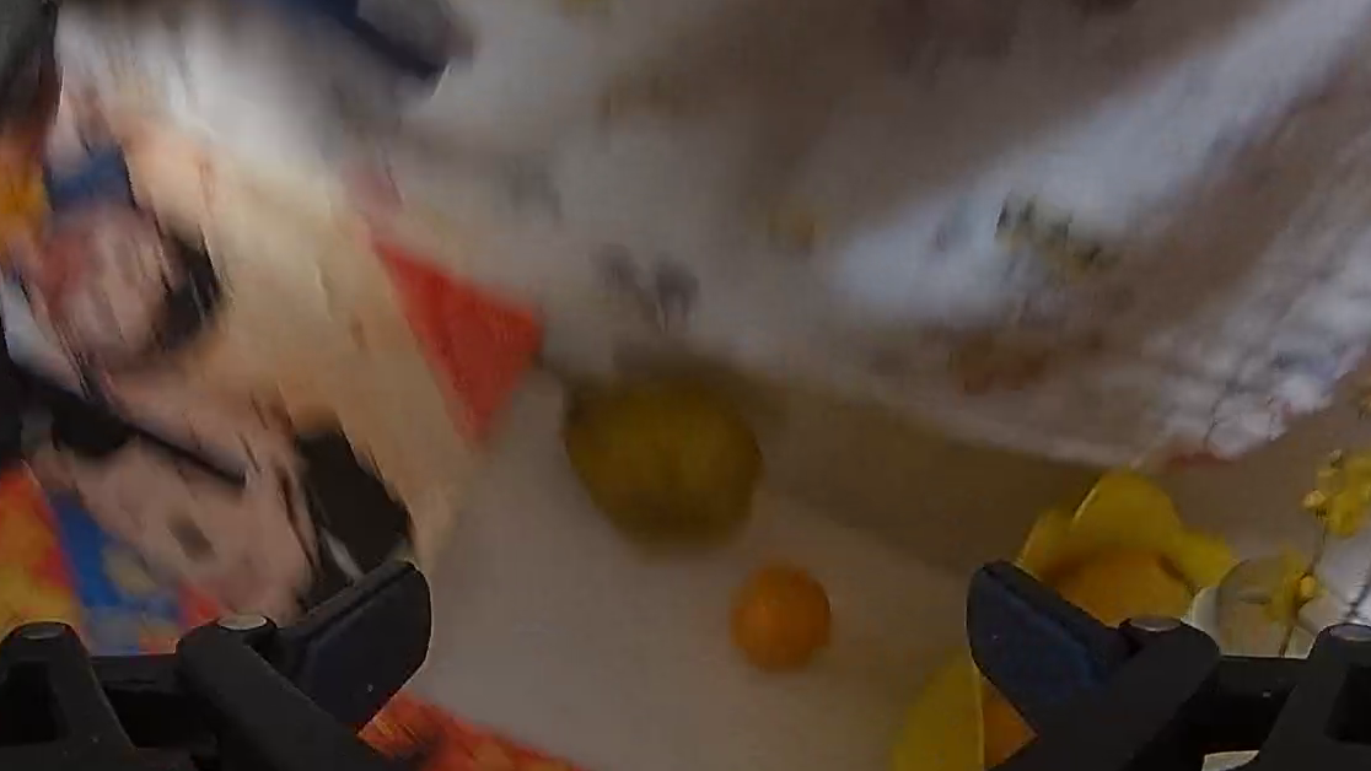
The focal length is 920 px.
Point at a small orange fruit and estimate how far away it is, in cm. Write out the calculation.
Pixel: (781, 612)
Opposite edges: (731, 617), (831, 617)
Size in the image = 831 - 731 = 100 px
Physical size: about 3.4 cm
Distance from the camera = focal length * physical size / size in the image = 920 * 3.4 / 100 = 31.3 cm
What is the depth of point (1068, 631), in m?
0.103
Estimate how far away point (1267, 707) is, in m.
0.071
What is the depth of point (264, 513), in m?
0.267
